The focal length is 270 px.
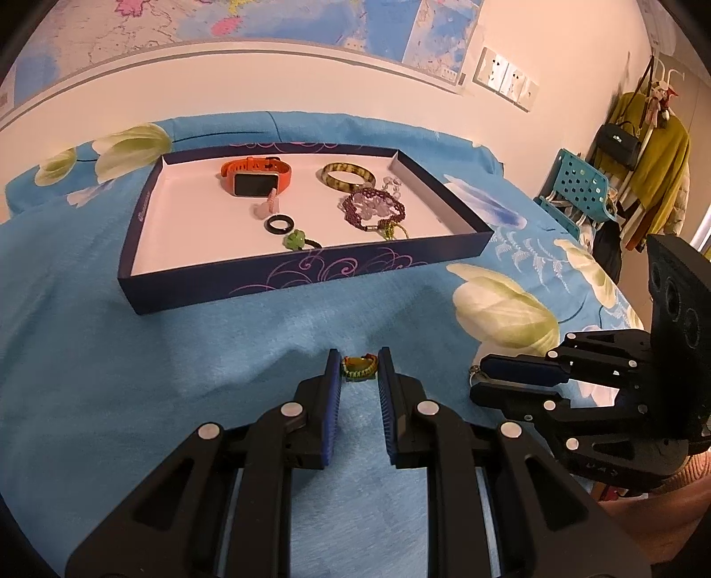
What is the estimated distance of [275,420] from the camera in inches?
2.89

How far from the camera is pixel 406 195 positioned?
0.31 meters

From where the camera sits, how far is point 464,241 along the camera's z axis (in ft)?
0.73

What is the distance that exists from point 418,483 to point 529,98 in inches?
31.31

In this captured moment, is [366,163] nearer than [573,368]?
No

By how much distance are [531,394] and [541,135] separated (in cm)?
85.2

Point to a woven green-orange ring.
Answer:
(359, 367)

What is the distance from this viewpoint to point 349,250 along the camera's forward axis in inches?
6.68

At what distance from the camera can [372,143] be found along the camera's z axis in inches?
15.99

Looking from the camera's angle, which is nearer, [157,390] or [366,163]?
[157,390]

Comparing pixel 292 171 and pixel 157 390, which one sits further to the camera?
pixel 292 171

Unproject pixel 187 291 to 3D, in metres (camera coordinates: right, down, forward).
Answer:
(-0.097, 0.003, 0.135)

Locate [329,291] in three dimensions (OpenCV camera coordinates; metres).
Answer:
(-0.018, 0.003, 0.178)

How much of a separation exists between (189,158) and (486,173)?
1.769 feet

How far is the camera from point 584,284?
0.29 meters

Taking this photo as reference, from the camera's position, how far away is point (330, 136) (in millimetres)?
367

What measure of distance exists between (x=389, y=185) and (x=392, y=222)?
0.09m

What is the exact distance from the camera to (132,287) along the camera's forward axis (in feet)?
0.37
